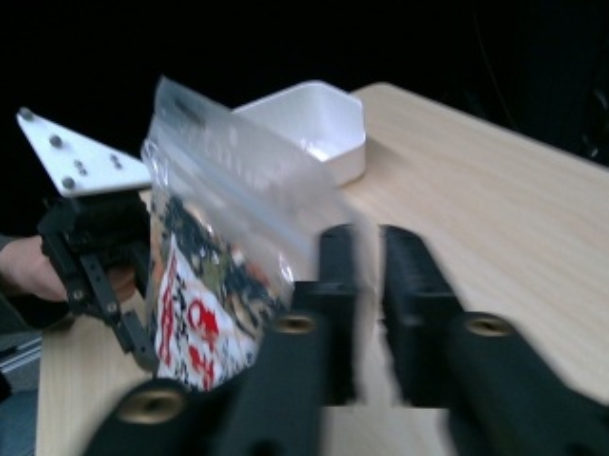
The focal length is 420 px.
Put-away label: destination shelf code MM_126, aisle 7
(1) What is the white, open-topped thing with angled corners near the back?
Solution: A white plastic container
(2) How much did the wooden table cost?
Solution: I can't tell the table's price from a photo.
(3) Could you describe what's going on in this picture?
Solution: Black gripper jaws in the foreground are at the upper edge of a clear plastic bag with colourful contents and red markings. Another black gripping device, with a hand beside it, is at the bag's other side. A white container sits behind them on a light wooden table, against a dark background.
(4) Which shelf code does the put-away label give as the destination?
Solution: The destination shelf code is MM_126.
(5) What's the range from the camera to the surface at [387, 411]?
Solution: 11.2 in.
